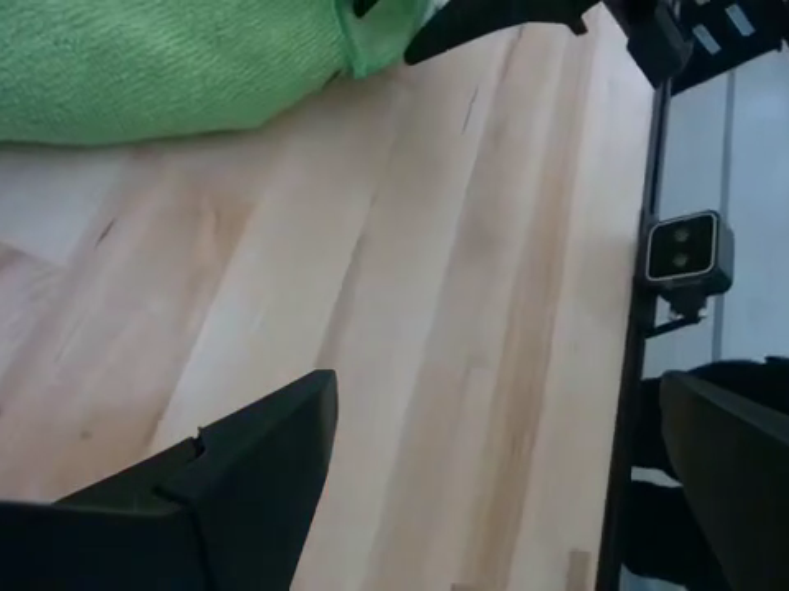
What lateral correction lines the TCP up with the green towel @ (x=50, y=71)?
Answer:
118 millimetres left
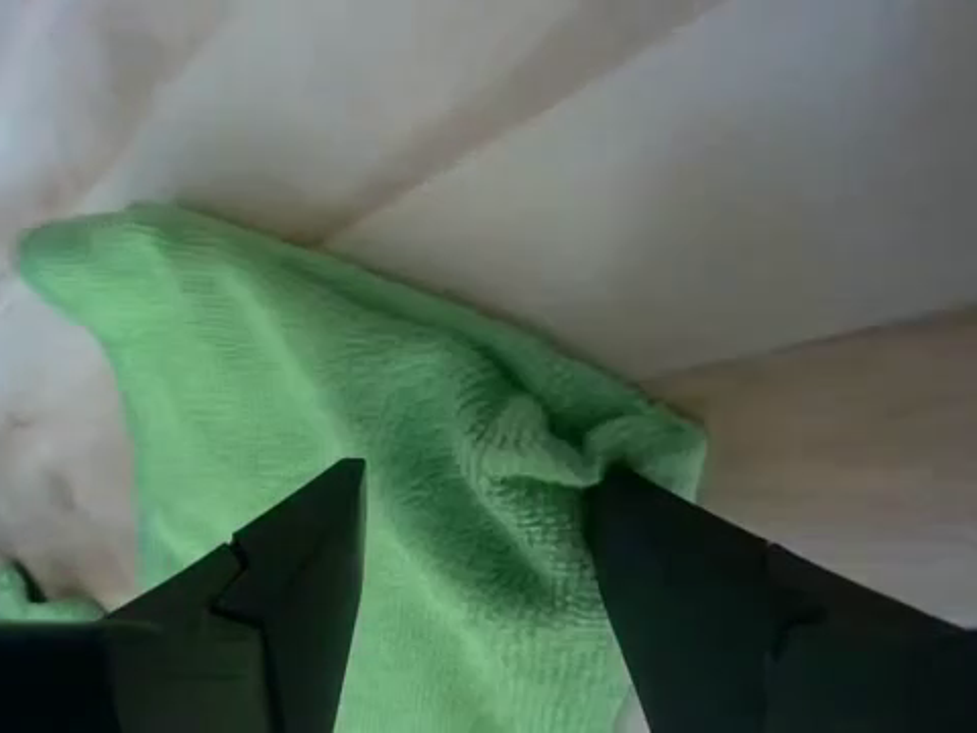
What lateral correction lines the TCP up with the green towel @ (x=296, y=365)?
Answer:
35 millimetres left
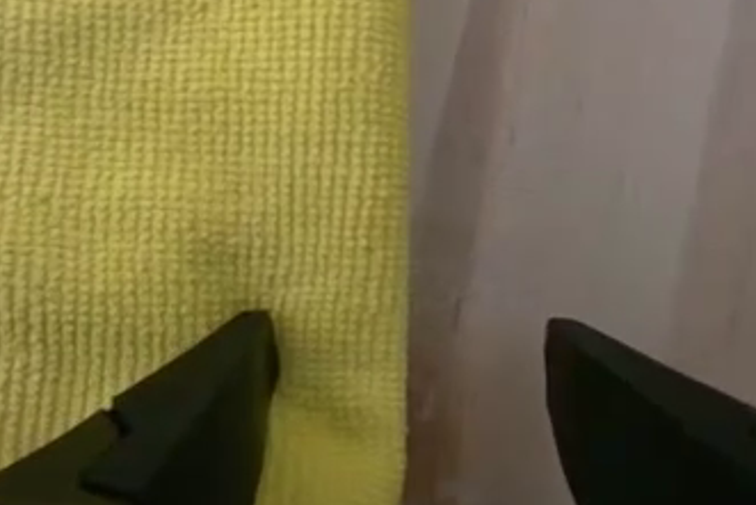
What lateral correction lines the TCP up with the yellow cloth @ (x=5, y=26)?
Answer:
60 millimetres left
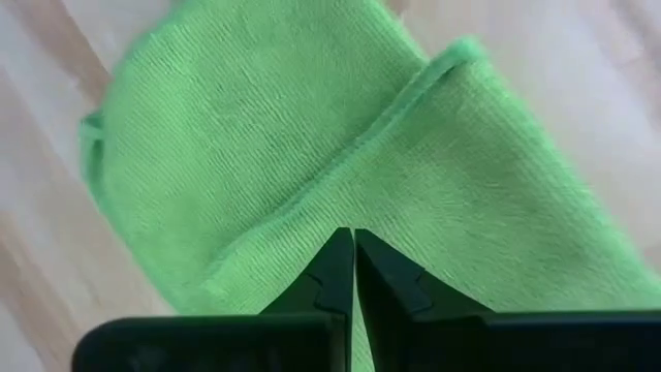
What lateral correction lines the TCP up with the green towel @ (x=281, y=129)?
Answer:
31 millimetres left
